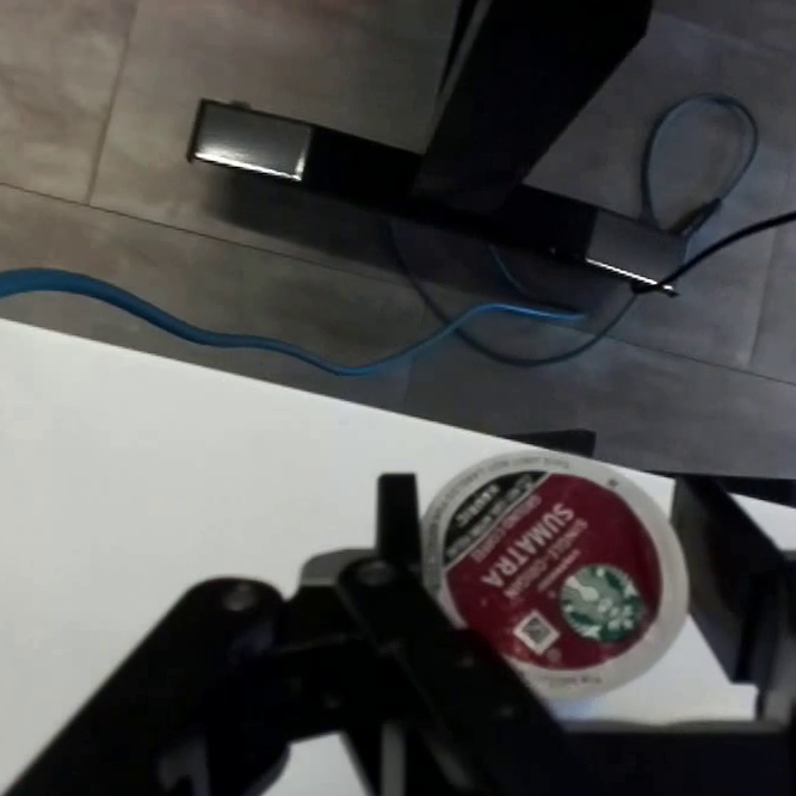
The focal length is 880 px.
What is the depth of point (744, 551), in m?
0.134
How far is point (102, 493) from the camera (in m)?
0.292
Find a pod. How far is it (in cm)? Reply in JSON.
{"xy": [556, 580], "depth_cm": 15.6}
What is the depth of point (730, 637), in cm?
13.8
